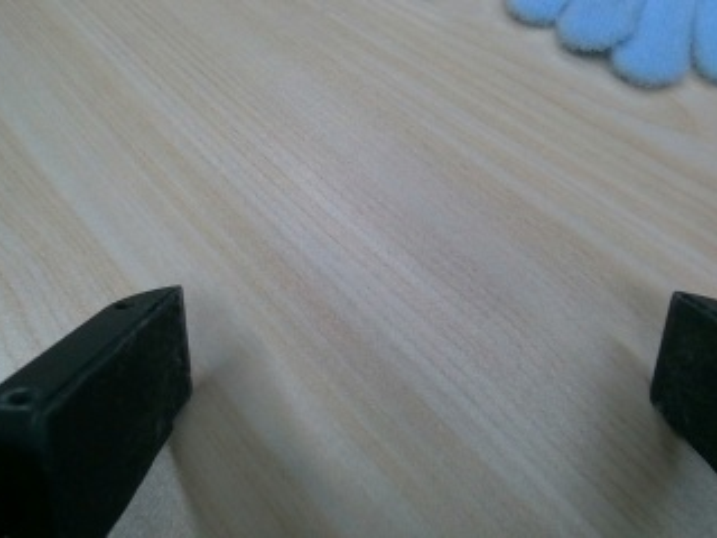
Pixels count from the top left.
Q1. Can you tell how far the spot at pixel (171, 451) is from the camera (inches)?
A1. 3.7in

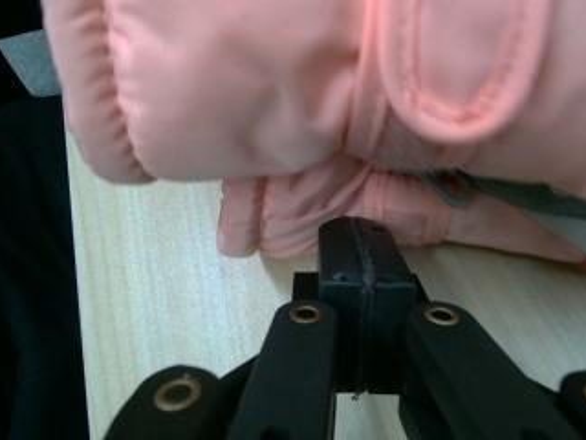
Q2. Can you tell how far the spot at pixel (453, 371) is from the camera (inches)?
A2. 2.2in

